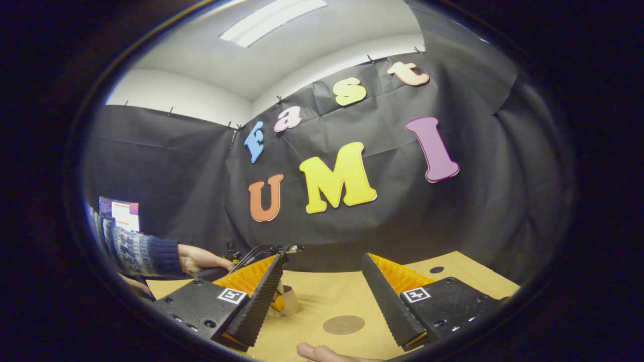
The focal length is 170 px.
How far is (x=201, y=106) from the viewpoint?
4.398 ft

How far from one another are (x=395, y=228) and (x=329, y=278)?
0.356 meters

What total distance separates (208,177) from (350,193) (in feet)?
3.845

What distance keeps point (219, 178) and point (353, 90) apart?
1.271 meters

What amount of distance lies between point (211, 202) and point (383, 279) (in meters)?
1.350

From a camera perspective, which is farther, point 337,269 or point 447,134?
point 337,269

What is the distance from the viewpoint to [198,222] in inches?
35.81

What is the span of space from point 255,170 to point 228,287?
1100mm

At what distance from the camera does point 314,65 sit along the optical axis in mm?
1559

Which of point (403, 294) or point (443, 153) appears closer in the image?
point (403, 294)

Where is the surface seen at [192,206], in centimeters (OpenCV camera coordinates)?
(-100.2, 18.3, 92.2)

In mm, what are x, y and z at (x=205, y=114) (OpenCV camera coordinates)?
(-1472, -1008, 1403)

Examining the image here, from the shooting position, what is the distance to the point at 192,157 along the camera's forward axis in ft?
3.311

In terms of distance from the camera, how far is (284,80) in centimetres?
181.9

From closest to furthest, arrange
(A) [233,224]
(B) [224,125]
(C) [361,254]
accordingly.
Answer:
(C) [361,254] < (A) [233,224] < (B) [224,125]

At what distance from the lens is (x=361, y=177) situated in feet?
2.131

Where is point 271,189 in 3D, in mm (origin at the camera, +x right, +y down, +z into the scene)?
(-309, 23, 925)

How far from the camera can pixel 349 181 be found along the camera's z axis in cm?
67.8

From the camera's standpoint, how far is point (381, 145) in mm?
629

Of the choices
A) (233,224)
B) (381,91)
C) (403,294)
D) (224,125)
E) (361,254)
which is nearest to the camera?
(403,294)

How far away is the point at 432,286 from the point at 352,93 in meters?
0.997

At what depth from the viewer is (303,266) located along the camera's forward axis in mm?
692

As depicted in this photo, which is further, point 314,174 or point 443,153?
point 314,174
